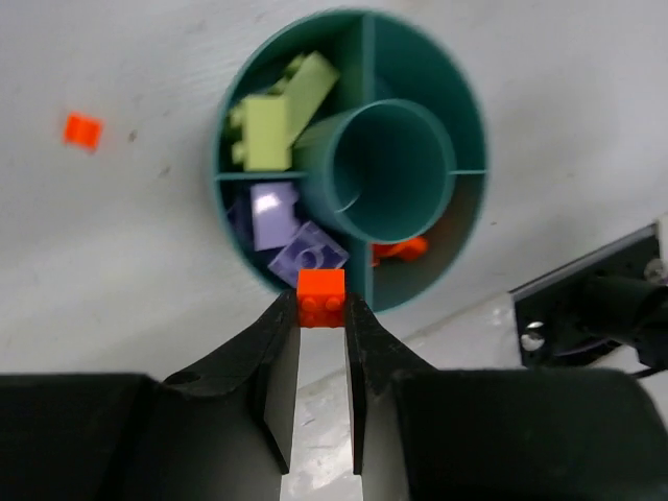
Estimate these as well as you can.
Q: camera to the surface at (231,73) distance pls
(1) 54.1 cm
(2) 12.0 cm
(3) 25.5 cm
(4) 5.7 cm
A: 3
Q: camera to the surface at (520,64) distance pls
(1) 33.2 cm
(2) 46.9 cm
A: 1
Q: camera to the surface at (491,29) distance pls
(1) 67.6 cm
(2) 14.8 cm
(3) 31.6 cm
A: 3
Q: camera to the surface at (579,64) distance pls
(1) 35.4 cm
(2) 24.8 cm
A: 1
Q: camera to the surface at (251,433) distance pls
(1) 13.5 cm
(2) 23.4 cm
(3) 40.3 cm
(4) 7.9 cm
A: 4
